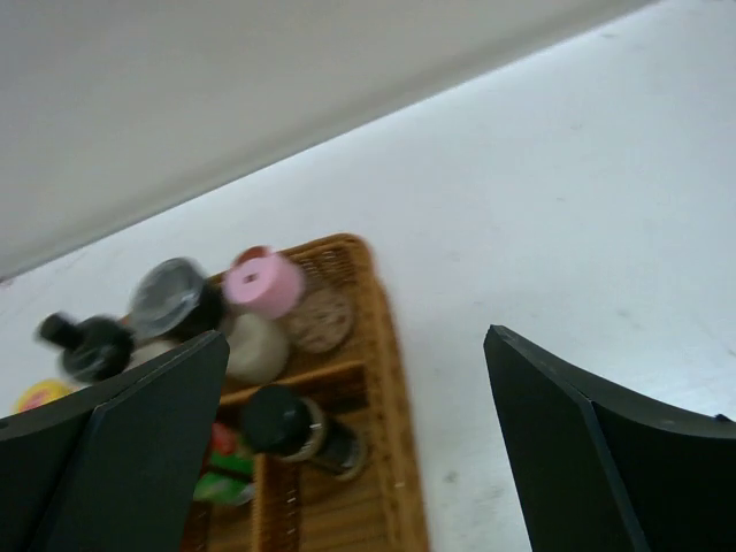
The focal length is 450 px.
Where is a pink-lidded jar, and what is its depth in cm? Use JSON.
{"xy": [265, 284], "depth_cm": 31.8}
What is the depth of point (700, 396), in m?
0.28
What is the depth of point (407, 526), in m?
0.25
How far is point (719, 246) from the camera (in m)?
0.33
